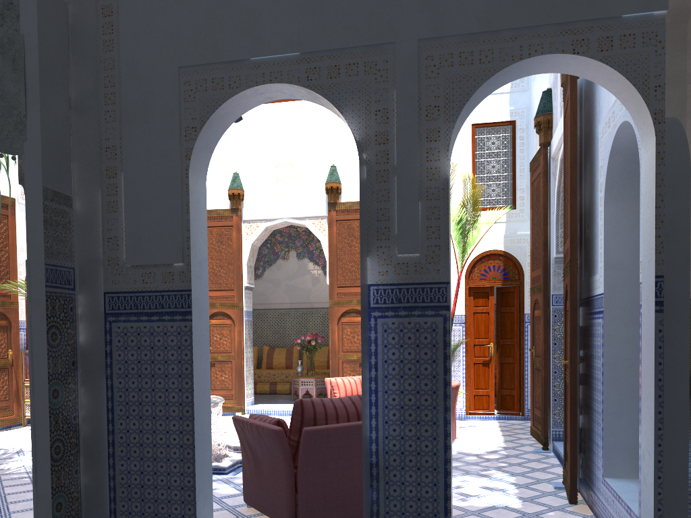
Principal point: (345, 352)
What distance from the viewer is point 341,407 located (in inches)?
122

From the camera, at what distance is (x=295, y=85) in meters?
2.13

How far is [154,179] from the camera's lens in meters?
2.40

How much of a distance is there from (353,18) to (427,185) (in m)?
0.69

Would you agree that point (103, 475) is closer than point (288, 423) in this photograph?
Yes

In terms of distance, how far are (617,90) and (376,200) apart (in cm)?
89

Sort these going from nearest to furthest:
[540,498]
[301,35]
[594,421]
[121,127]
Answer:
[301,35] → [121,127] → [594,421] → [540,498]

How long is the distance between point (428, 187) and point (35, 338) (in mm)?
1572

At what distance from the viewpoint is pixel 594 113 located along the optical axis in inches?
126

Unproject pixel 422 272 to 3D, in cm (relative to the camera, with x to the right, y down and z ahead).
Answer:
(29, -30, 219)

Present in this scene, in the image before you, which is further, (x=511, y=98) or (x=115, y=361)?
(x=511, y=98)

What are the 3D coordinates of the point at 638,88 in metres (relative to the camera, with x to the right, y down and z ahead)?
(1.00, -0.90, 2.02)

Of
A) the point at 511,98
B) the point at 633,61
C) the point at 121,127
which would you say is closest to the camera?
the point at 633,61

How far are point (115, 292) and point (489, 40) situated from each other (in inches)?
68.6

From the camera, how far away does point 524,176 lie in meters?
6.50

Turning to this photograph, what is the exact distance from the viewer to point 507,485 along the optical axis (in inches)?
152

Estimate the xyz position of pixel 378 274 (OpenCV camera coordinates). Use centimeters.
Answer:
(12, -29, 223)

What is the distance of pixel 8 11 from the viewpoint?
220 centimetres

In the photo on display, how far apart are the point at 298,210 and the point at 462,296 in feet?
7.17

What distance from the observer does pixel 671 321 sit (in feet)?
7.56

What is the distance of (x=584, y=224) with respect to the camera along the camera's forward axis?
3.47 m

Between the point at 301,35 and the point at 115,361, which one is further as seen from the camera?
the point at 115,361

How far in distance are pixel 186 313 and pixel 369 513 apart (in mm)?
1075
